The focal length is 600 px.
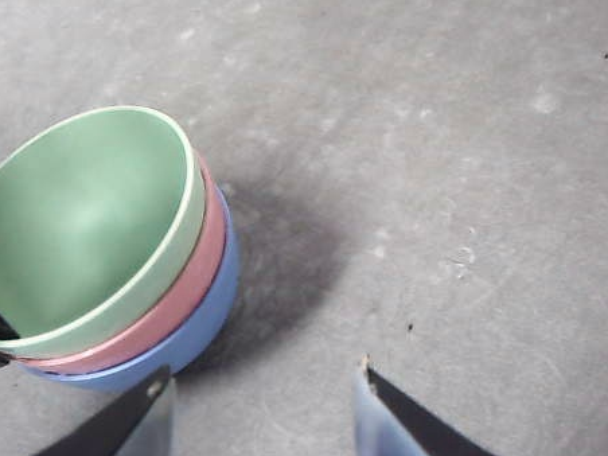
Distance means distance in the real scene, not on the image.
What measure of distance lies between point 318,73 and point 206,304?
0.25 meters

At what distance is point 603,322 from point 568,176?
0.10 m

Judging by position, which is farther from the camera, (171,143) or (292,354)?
(292,354)

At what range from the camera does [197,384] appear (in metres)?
0.35

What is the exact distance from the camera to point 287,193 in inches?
16.65

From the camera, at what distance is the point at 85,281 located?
378 mm

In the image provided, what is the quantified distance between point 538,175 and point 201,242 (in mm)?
218

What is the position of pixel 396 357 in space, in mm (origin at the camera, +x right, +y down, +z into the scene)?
(51, 72, 336)

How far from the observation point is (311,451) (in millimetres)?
317

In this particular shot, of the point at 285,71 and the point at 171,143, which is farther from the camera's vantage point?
the point at 285,71

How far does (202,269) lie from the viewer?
0.973 feet

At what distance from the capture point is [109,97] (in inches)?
21.03

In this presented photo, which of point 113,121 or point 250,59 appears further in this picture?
point 250,59

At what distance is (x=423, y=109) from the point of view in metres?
0.44

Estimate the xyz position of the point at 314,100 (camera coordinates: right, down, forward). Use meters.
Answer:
(0.007, -0.097, 0.470)

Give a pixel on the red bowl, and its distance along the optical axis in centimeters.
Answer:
[210, 256], 30.2 centimeters

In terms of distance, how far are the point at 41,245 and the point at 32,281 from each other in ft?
0.07

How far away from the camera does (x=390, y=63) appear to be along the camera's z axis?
0.47 metres
